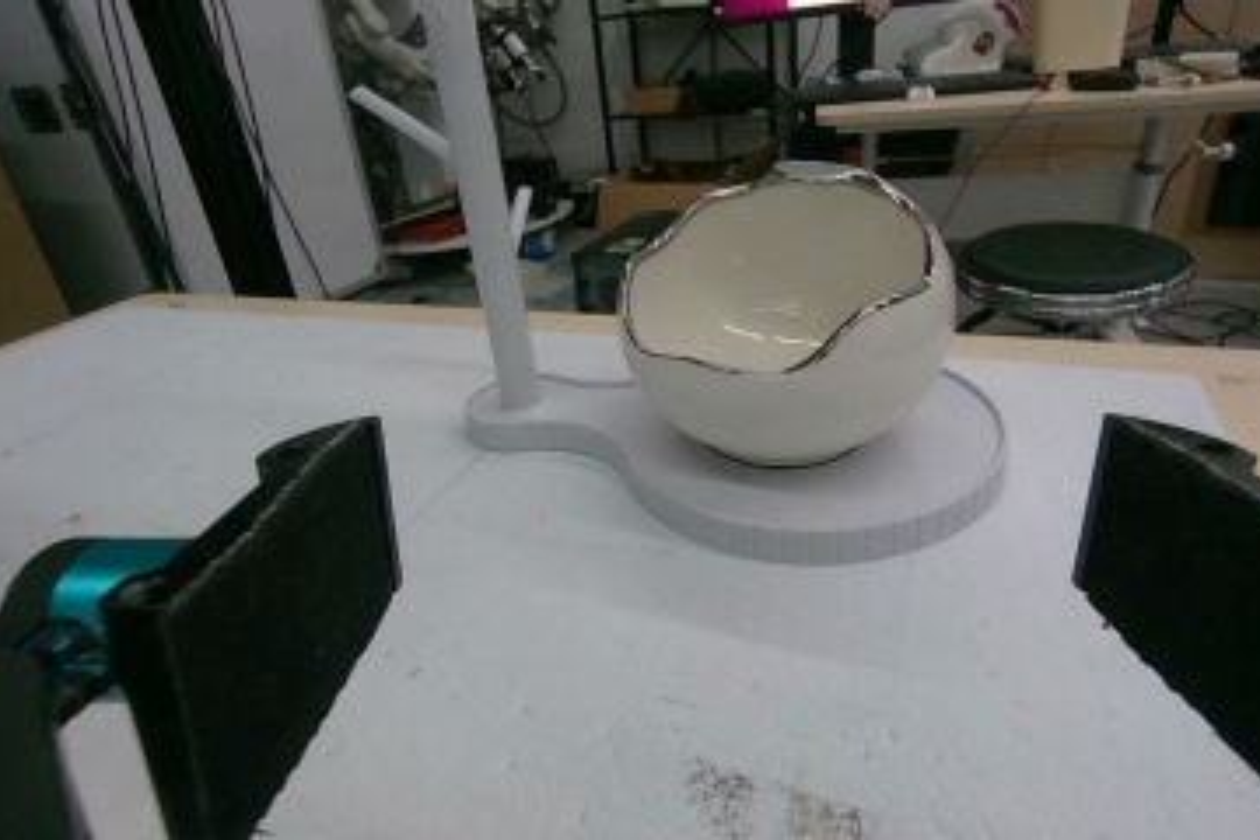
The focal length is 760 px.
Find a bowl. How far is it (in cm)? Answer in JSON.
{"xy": [785, 306], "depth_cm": 34.0}
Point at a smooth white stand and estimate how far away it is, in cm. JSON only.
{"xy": [869, 505], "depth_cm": 28.4}
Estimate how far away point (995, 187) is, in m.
1.80
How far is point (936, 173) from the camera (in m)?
1.95
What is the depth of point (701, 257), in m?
0.34
